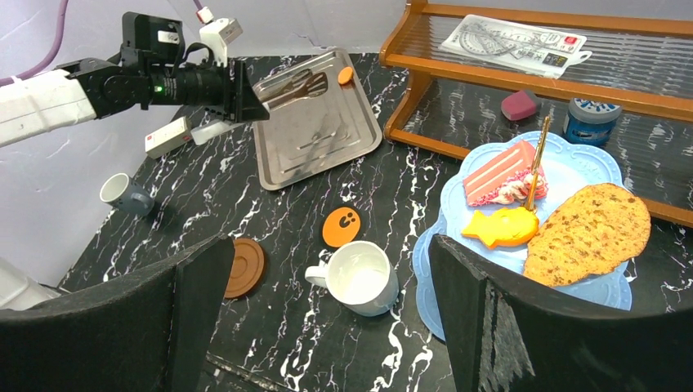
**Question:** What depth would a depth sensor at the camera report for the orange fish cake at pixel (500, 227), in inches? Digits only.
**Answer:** 12.2

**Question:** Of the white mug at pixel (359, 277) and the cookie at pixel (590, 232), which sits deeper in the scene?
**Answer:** white mug

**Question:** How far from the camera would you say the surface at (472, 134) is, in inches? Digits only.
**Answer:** 24.6

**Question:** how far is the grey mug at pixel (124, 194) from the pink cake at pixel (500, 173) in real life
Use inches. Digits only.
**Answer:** 27.6

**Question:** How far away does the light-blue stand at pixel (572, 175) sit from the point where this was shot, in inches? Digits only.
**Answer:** 12.3

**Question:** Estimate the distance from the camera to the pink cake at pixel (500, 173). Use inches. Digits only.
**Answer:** 12.6

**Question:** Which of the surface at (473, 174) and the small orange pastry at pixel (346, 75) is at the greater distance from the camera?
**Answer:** small orange pastry at pixel (346, 75)

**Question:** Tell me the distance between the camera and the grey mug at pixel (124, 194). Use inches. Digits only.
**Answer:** 27.7

